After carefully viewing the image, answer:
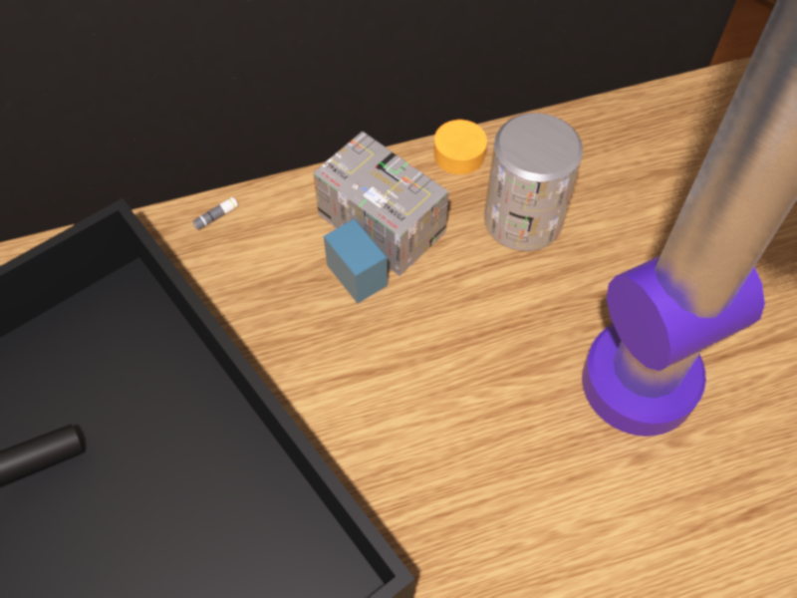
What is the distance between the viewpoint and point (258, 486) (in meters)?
0.704

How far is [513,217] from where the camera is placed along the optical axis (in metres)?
0.779

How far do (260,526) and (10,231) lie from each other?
2.562 feet

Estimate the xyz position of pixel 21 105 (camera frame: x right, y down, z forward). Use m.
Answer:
(-0.460, -0.236, 1.090)

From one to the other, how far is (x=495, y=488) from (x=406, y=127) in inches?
30.15

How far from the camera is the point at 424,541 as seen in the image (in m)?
0.685

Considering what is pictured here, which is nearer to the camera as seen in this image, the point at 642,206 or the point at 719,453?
the point at 719,453

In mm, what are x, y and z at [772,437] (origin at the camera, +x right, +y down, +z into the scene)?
(305, 113, 730)

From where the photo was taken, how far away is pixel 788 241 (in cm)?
82.8

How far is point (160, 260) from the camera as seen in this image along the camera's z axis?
0.726m

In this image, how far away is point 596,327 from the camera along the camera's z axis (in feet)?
2.563

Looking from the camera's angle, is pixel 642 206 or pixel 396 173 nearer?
pixel 396 173

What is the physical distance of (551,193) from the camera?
74.6cm

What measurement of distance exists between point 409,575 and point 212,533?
0.173 meters

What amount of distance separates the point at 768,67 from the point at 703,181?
95 millimetres

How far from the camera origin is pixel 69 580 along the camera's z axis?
66.7 cm

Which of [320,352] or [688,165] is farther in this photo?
[688,165]
